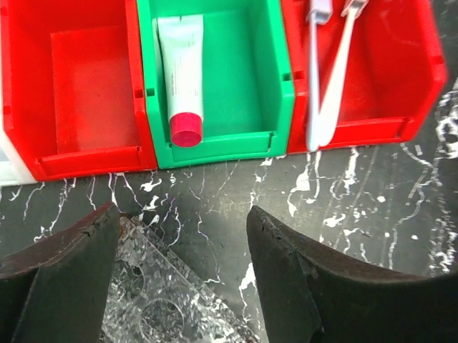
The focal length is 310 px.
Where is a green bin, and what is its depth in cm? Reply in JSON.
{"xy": [248, 85], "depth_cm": 32.4}
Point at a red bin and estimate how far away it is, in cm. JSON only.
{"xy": [75, 119], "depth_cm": 33.1}
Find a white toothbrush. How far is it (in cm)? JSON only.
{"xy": [334, 98], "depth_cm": 28.1}
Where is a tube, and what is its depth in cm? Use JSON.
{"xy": [180, 28], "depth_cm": 32.1}
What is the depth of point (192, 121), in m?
0.258
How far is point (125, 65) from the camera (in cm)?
33.5
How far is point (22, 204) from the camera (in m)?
0.327
